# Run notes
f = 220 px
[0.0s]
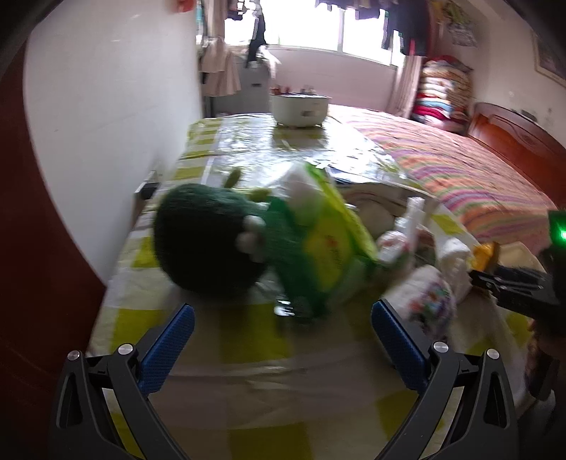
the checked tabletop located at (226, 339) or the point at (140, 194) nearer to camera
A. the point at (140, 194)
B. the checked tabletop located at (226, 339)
B
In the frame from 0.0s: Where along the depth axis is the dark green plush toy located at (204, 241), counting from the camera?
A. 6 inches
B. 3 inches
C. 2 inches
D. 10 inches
A
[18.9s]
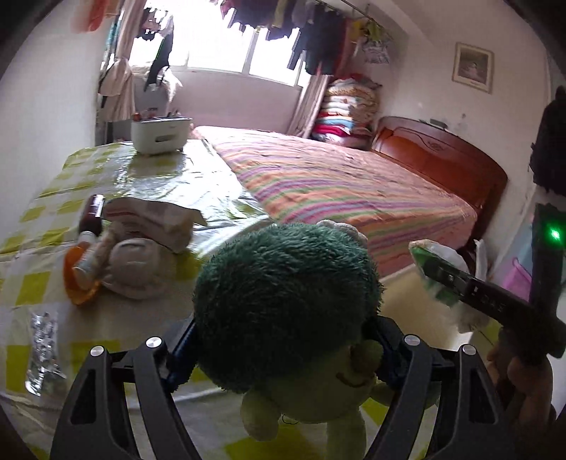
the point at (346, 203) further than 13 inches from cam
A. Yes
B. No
A
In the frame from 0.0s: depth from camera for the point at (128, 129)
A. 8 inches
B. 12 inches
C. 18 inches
C
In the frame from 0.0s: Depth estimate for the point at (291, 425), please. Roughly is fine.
4 inches.
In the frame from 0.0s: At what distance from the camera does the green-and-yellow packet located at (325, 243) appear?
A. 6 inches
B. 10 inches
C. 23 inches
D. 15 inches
A
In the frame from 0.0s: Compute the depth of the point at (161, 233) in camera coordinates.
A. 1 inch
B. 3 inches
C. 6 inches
C
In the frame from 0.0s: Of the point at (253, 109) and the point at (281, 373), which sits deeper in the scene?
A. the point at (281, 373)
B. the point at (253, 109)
B
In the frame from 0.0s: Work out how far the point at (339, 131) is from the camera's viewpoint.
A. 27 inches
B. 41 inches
A
